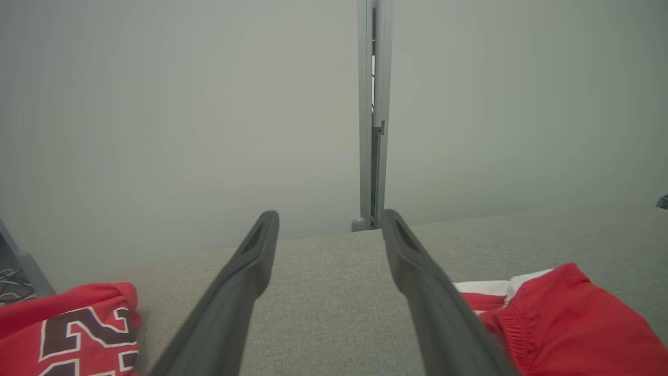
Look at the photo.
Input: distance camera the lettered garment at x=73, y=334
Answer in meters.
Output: around 0.200 meters
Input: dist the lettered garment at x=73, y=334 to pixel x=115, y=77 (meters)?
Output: around 0.566 meters
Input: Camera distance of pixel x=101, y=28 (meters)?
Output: around 0.494 meters
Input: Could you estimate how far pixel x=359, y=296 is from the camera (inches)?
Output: around 11.8 inches
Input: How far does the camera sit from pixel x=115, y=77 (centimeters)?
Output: around 53.6 centimeters
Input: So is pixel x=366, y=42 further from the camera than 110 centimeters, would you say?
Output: no
